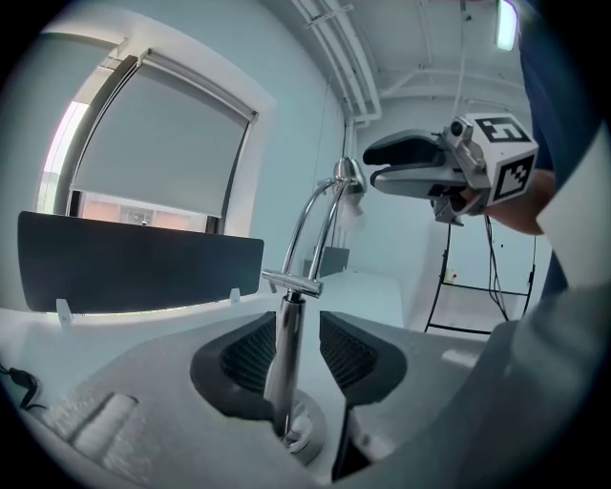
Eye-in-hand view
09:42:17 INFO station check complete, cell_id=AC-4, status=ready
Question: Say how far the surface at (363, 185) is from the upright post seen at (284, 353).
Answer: 245 mm

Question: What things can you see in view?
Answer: Metal stand, gripper with markers, window blind, dark panel, ceiling pipes, cables, ceiling light

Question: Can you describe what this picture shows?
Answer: A fisheye view of a white room with a shiny metal stand in front, a hand-held gripper with black-and-white markers beside it, and a window with a blind on the left.

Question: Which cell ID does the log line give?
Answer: AC-4

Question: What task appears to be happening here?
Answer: Someone seems to be using hand-held grippers to work with a shiny metal stand.

